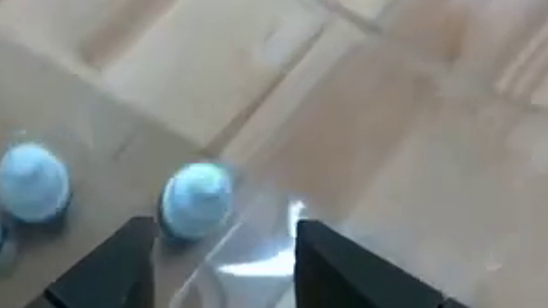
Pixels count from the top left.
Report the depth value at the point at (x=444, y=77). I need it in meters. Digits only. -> 0.222
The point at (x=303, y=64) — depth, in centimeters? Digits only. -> 21.1
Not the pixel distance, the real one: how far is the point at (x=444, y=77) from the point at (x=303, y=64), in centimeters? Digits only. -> 5.1
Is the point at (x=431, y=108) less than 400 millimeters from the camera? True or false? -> true
